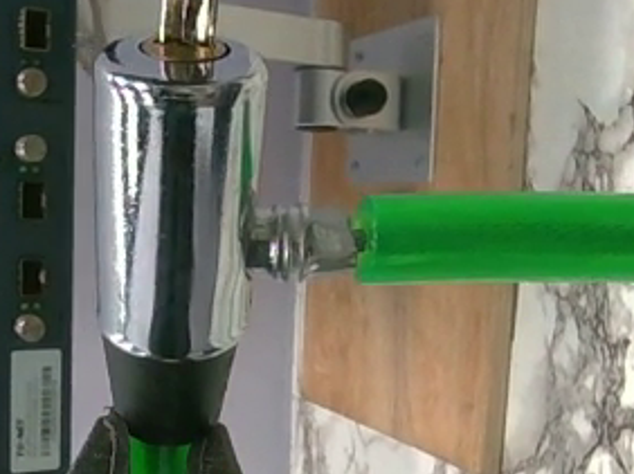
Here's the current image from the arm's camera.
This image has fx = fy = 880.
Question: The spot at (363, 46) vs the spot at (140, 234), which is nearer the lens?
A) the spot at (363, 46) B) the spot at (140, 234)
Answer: B

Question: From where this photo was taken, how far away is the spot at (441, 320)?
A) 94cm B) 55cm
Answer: B

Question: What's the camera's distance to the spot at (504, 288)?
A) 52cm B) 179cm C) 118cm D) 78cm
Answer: A

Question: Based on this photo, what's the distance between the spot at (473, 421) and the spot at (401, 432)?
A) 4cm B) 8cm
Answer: B

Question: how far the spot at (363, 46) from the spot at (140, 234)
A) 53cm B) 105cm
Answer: A

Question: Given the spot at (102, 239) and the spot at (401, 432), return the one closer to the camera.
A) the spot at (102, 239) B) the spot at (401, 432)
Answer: A

